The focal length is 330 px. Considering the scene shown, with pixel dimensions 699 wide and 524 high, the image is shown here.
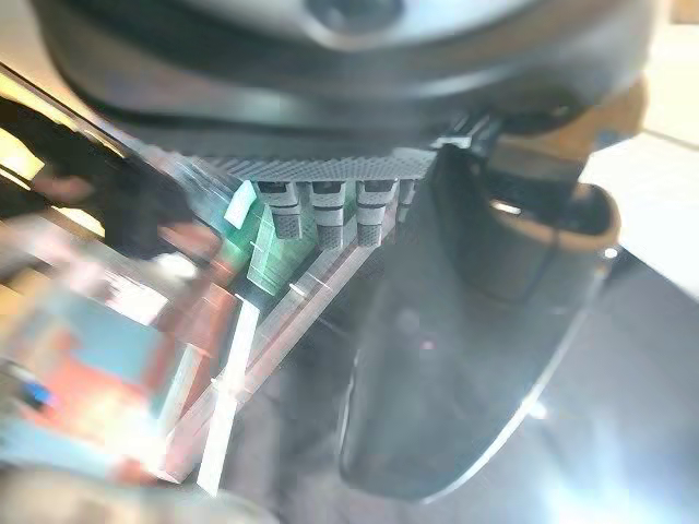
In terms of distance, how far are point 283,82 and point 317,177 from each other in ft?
0.109

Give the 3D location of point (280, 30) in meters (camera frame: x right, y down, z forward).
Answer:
(-0.011, -0.032, 0.043)

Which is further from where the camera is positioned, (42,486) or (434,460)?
(42,486)

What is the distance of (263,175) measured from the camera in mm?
82

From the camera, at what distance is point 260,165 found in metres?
0.071

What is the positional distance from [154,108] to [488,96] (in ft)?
0.166

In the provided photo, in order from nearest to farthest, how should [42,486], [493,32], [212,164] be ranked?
1. [493,32]
2. [212,164]
3. [42,486]

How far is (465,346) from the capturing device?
0.173 feet

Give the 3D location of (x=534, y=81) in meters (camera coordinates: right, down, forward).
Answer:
(0.022, -0.025, 0.043)

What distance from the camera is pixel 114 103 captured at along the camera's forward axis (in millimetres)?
51

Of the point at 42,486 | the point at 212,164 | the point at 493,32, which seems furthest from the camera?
the point at 42,486

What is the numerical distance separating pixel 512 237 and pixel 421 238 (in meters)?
0.015

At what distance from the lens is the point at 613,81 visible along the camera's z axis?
0.141ft

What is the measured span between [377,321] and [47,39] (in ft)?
0.206

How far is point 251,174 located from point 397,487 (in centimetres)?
7.9

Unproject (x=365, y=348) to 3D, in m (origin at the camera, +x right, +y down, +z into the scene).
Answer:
(0.000, 0.014, 0.067)

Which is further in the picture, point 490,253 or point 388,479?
point 388,479

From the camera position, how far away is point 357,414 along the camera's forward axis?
75 millimetres

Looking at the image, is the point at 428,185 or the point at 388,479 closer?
the point at 428,185

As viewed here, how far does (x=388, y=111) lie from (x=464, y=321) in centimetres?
3.4

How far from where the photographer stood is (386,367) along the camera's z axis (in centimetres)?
6.5

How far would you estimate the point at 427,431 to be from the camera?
6.7cm

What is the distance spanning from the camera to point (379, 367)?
0.066 meters
